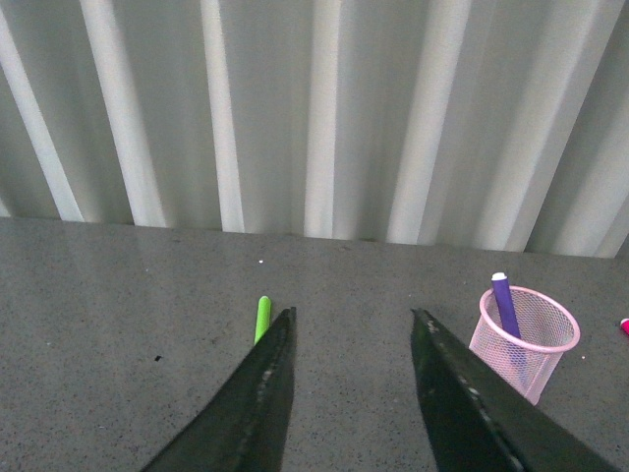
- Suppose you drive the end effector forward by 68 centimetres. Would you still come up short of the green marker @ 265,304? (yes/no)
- no
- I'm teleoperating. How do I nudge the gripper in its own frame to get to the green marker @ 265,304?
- You'd move 71 millimetres to the left, 253 millimetres down and 320 millimetres forward.
